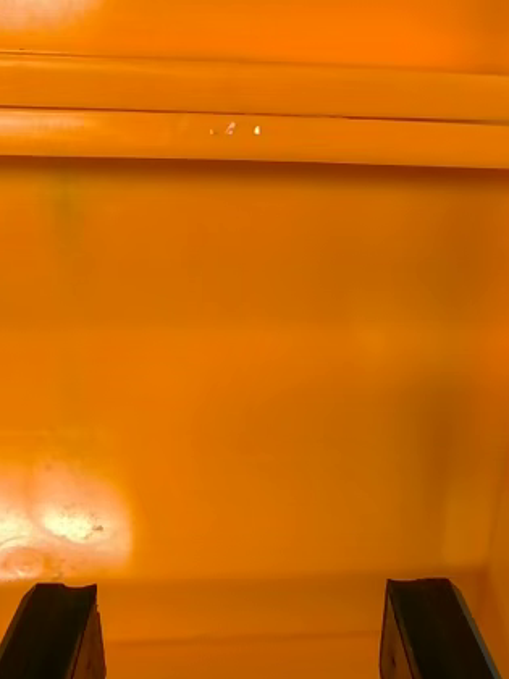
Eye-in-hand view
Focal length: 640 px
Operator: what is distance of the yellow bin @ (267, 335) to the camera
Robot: 30.4 cm
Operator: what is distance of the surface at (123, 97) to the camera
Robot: 20.4 cm
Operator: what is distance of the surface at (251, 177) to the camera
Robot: 27.7 cm
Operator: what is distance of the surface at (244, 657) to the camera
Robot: 35.8 cm
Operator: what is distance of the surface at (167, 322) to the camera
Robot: 29.7 cm
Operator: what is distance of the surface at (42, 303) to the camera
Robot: 28.9 cm
